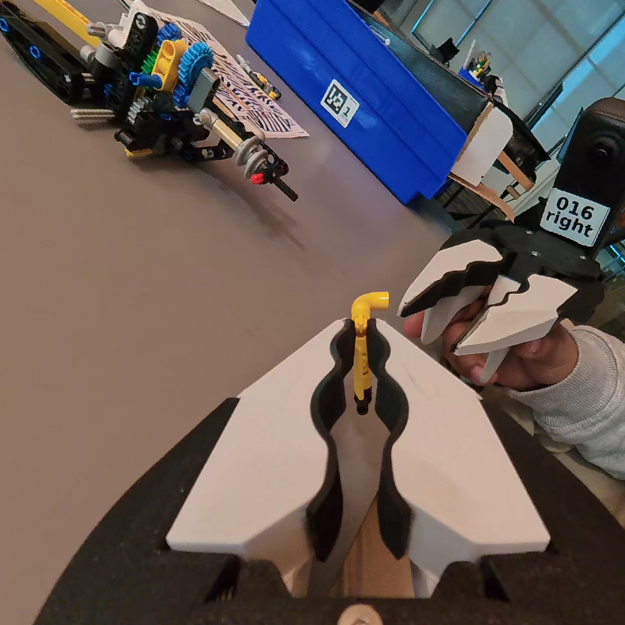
ok so the printed sheet at 253,107 and the blue bin at 354,71, which one is further away from the camera in this shot
(A) the blue bin
(B) the printed sheet
(A)
ok so the point at 407,45 and the grey table at 101,299, which one is further away from the camera in this shot
(A) the grey table at 101,299
(B) the point at 407,45
(B)
ok so the point at 580,424 and the point at 258,541, which one is further away from the camera in this shot
(A) the point at 580,424
(B) the point at 258,541
(A)
ok so the point at 44,523 and the point at 227,429, which one is further away from the camera in this shot
(A) the point at 227,429
(B) the point at 44,523
(B)
